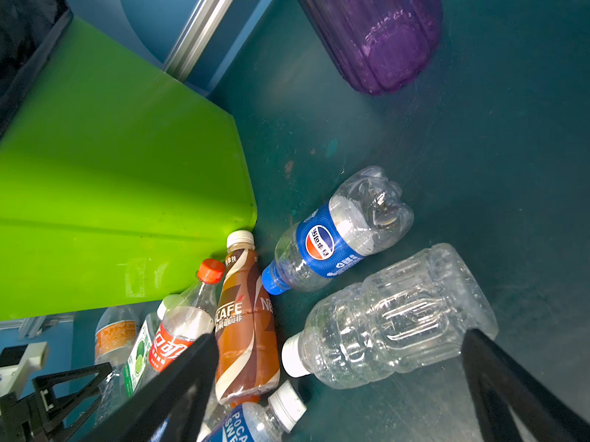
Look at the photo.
**Question:** Scanning the photo from top to bottom, which of the blue cap at [272, 281] or the white cap at [284, 401] would you reach last?
**Answer:** the white cap

**Question:** To bring the white cap at [284, 401] and the gripper together by moving only the white cap at [284, 401], which way should it go in the camera view: left or right?
**Answer:** right

**Question:** Sweeping your eyes across the image from right to left, which do you reach first, the blue-labelled bottle at [361, 223] or the blue cap at [272, 281]?
**Answer:** the blue-labelled bottle

**Question:** If the blue-labelled bottle at [361, 223] and the blue cap at [272, 281] traded places in a tray, with the blue-labelled bottle at [361, 223] moving to where the blue cap at [272, 281] is, which way in the image would the blue-labelled bottle at [361, 223] move, left or right?
**Answer:** left

